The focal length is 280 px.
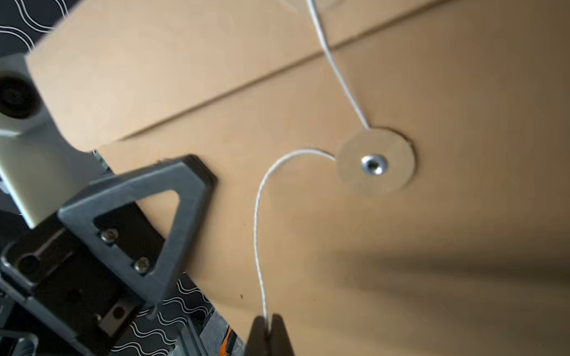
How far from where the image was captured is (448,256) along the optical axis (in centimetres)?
9.1

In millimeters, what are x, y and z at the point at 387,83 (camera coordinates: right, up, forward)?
(25, 22, 69)

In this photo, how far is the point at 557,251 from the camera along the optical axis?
81 millimetres

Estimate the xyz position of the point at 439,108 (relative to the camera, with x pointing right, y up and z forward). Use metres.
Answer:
(0.038, 0.016, 0.070)

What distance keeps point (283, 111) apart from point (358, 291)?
0.076 meters

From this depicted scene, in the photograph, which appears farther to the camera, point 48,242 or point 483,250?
point 48,242

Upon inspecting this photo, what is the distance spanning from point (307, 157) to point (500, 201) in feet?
0.177

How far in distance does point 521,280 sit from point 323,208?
0.063 metres

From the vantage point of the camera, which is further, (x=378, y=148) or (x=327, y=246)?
(x=327, y=246)

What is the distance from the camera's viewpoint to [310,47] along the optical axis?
6.6 cm

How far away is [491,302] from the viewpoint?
9.6 centimetres

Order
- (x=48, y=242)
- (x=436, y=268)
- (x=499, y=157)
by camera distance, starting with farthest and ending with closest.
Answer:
(x=48, y=242)
(x=436, y=268)
(x=499, y=157)

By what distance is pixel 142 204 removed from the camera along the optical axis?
0.433 ft

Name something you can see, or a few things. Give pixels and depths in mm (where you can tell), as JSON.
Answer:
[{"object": "round cardboard disc", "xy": [374, 164], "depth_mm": 83}, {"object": "thin white string", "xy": [255, 232]}]

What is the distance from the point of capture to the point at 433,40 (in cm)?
6.2

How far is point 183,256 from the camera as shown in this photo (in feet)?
0.413

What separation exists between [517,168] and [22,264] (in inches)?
6.94

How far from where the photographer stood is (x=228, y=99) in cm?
8.4
